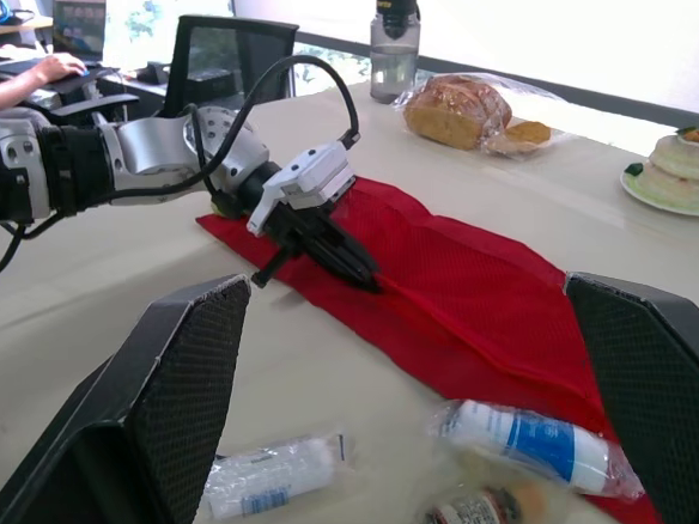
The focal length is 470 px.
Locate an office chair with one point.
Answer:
[231,55]

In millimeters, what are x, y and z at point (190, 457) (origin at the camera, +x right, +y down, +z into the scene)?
(-24, 30, 70)

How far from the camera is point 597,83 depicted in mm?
774

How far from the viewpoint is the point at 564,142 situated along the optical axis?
2.147ft

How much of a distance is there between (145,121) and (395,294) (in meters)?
0.236

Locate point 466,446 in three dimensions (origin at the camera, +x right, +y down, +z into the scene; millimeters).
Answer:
(69, 109, 273)

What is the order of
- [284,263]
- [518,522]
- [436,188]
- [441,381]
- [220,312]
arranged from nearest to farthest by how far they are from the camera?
1. [220,312]
2. [518,522]
3. [441,381]
4. [284,263]
5. [436,188]

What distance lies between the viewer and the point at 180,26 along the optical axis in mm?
1216

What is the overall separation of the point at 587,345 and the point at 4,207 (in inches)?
13.91

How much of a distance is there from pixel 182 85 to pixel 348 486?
125.7 cm

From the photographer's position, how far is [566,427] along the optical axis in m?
0.257

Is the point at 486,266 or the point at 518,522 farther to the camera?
the point at 486,266

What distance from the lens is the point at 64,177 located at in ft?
1.065

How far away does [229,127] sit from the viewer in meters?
0.372

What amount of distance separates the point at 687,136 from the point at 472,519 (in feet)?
1.546

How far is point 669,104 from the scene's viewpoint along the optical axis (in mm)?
714

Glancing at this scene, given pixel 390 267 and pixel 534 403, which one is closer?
pixel 534 403

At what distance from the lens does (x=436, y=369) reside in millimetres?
324
